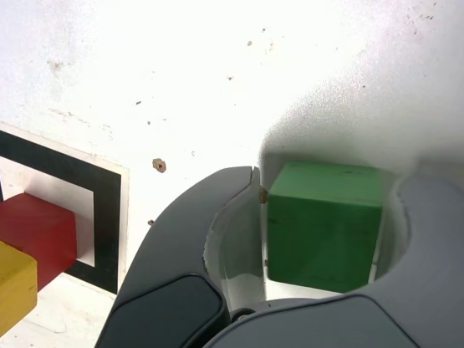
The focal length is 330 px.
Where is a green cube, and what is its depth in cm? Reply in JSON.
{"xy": [325, 225], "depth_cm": 11.4}
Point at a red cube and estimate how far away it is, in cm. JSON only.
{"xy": [37, 230], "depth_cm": 18.6}
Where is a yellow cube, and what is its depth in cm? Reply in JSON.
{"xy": [8, 284], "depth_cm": 15.8}
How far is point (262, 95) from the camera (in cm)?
14.2
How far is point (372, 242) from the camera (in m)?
0.112
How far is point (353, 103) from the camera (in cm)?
13.3
